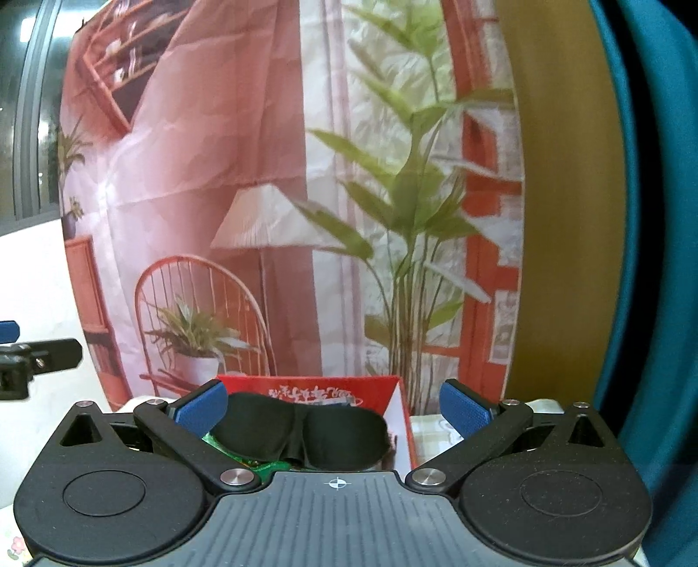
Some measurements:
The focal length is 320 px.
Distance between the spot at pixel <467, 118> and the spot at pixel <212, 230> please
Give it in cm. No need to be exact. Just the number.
56

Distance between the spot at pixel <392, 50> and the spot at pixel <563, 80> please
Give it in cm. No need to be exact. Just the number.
34

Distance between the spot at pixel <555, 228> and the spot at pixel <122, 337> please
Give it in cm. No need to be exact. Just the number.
114

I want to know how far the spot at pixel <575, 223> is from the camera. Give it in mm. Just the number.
490

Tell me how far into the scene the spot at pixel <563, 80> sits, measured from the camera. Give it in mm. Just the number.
399

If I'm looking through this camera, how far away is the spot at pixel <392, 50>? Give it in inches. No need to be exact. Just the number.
18

